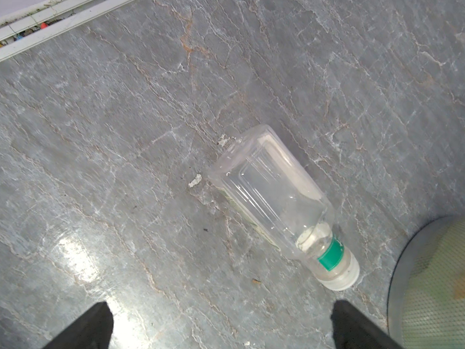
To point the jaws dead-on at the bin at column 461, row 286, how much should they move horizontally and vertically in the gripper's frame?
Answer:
To center the bin at column 461, row 286 on the tool axis, the gripper moves 23.0 centimetres to the right and 8.1 centimetres down.
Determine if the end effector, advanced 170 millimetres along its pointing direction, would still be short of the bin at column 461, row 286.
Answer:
Nope
